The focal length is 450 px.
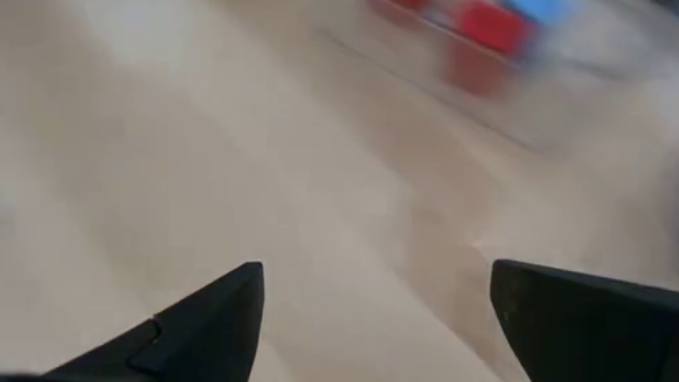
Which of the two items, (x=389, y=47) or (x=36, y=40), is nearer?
(x=389, y=47)

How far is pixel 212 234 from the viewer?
30.9 centimetres

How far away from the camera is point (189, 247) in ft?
1.009

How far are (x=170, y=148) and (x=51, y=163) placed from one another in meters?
0.095

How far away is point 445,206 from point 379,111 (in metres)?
0.086

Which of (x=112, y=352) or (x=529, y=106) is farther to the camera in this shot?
(x=529, y=106)

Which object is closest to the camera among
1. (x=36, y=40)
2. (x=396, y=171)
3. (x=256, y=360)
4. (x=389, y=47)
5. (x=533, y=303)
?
(x=533, y=303)

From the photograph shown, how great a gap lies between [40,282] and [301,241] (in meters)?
0.187

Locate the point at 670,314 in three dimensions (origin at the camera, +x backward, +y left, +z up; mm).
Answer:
(-66, -50, -19)

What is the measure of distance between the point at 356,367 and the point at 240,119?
0.197 meters

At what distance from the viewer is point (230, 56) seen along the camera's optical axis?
362 millimetres

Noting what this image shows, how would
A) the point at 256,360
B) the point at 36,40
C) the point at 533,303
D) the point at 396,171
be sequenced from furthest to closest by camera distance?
the point at 36,40 → the point at 396,171 → the point at 256,360 → the point at 533,303

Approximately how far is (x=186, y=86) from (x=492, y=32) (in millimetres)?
230

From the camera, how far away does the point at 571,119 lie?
314mm

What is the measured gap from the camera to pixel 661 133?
303 mm

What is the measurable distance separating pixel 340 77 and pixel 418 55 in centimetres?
6.2

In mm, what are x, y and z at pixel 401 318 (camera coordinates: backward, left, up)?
(-277, -39, -80)

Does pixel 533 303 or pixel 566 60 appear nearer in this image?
pixel 533 303

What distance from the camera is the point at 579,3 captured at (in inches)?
13.67

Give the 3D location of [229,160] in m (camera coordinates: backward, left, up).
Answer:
(-0.329, 0.081, 0.022)

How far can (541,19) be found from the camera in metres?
0.287

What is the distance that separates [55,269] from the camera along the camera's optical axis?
31.1 cm

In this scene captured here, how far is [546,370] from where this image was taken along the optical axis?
3.30 inches
